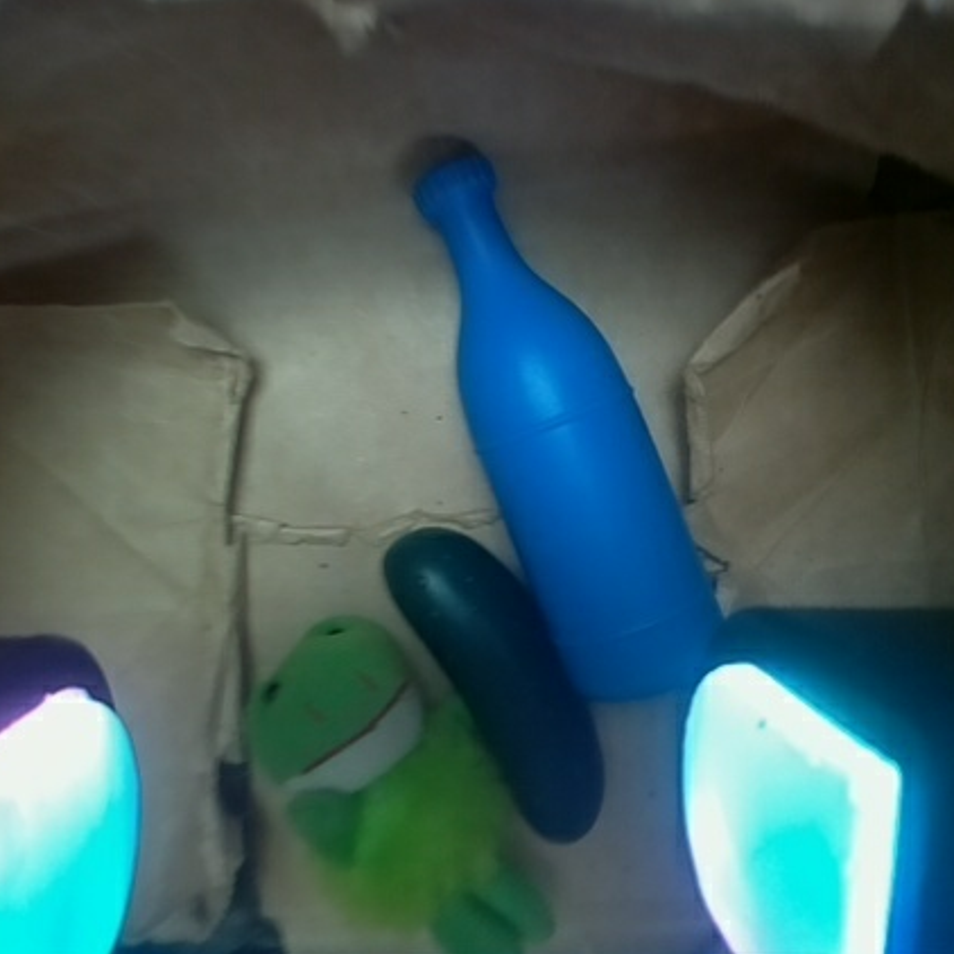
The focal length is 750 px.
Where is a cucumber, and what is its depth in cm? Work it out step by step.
Location: (478, 618)
Edges: (422, 530), (595, 819)
Size in the image = √((595 - 422)² + (819 - 530)²) = 337 px
Real size ≈ 6.9 cm
Depth = focal length × real size / size in the image = 750 × 6.9 / 337 = 15.4 cm
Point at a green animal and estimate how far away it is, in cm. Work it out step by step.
Location: (392, 781)
Edges: (314, 849), (484, 751)
Size in the image = √((484 - 314)² + (849 - 751)²) = 196 px
Real size ≈ 3.8 cm
Depth = focal length × real size / size in the image = 750 × 3.8 / 196 = 14.5 cm
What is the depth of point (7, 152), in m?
0.139
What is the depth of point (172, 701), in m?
0.170
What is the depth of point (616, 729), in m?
0.164
